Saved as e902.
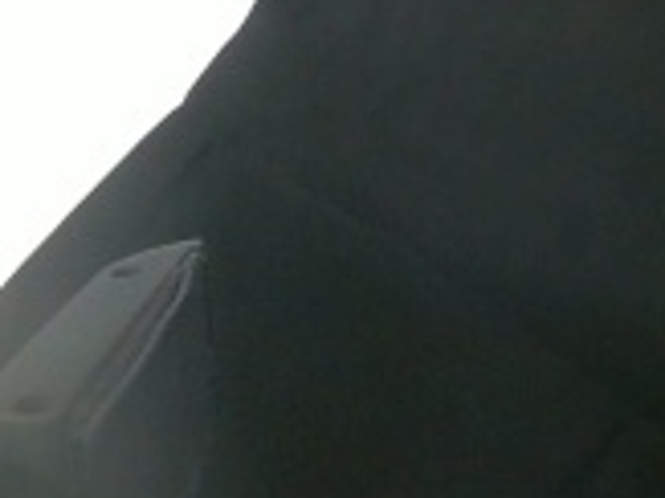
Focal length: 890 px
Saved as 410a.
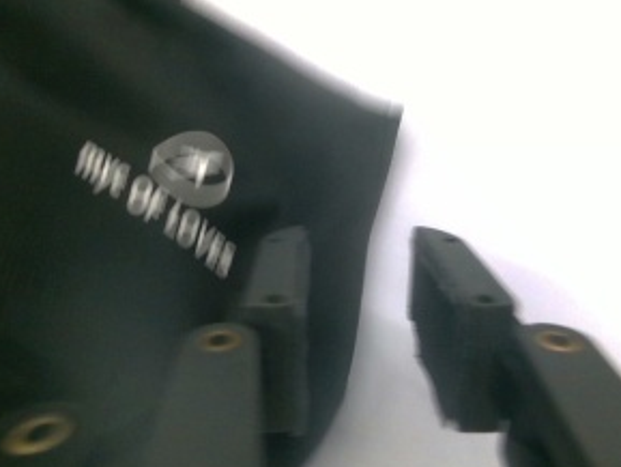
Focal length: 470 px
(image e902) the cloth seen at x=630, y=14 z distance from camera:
0.183m.
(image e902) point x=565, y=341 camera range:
0.144m.
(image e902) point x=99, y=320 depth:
0.084m.
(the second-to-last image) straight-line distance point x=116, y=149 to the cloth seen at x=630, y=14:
0.115m.
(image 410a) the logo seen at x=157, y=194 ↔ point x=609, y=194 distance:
0.149m.
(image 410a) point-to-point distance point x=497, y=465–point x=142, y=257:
0.112m.
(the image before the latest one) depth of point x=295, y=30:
0.199m.
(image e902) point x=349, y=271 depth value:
0.161m.
